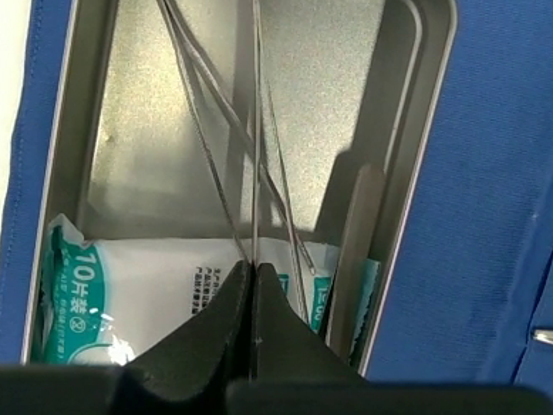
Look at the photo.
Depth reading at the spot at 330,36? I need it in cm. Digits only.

15.7

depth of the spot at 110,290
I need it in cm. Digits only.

14.2

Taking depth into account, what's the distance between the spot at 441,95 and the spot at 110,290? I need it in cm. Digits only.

10.6

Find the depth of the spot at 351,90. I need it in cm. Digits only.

16.0

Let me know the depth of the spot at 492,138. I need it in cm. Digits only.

16.2

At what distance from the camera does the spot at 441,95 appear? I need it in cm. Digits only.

16.0

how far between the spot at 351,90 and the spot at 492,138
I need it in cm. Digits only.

4.4

